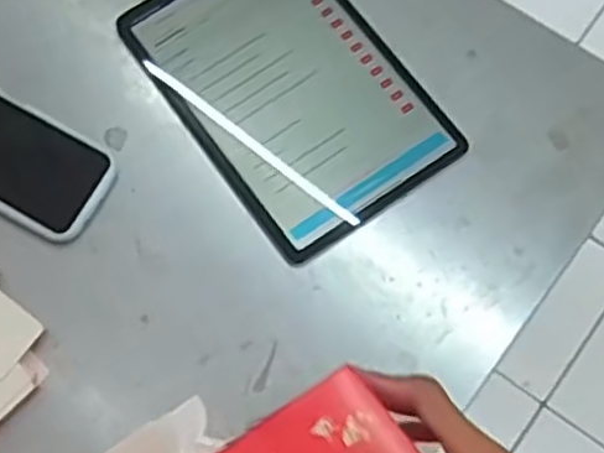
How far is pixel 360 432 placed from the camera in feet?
1.543

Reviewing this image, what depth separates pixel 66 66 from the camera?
2.202ft

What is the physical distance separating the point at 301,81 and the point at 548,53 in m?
0.195

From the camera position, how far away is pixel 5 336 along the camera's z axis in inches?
22.32

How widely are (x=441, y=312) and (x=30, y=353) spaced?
0.977 feet

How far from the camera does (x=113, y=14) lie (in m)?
0.678

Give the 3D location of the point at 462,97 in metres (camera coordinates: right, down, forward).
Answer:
(0.120, -0.098, 0.675)

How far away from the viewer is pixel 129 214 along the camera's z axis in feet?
2.028

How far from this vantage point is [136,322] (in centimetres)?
60.1

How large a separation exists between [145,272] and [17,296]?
0.313ft

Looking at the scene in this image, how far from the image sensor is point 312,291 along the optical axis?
61.4 centimetres

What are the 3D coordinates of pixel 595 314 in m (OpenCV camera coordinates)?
(0.460, 0.145, 1.398)

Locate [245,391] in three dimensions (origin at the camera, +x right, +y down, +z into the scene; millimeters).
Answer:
(-41, 117, 585)

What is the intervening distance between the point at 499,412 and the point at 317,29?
36.68 inches

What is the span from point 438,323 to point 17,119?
0.350m

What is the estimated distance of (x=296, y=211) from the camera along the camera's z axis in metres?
0.626

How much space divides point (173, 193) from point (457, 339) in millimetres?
232

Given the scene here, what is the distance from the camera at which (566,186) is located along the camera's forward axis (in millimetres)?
654
